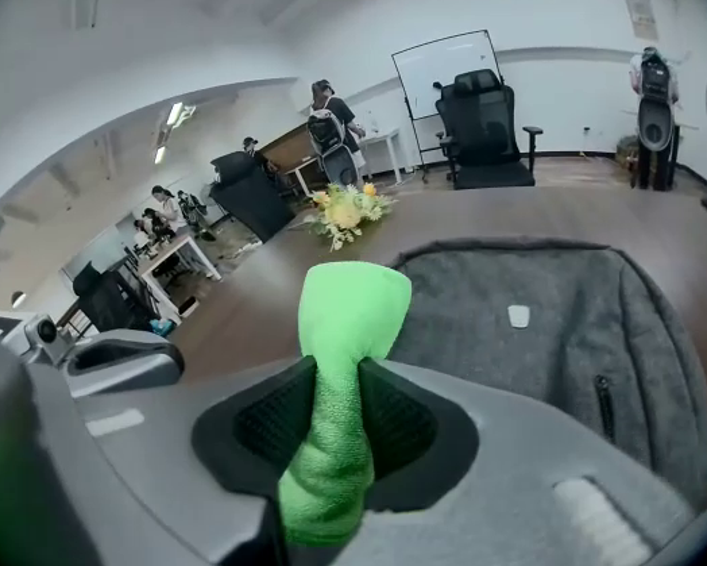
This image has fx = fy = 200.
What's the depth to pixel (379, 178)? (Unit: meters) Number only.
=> 3.107
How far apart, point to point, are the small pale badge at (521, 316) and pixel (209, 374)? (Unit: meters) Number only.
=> 0.414
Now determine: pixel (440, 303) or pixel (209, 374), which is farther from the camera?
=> pixel (209, 374)
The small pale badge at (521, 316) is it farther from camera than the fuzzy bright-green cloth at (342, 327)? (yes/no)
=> Yes
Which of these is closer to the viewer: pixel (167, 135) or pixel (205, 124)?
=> pixel (167, 135)
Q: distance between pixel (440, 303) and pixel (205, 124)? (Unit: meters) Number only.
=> 6.190
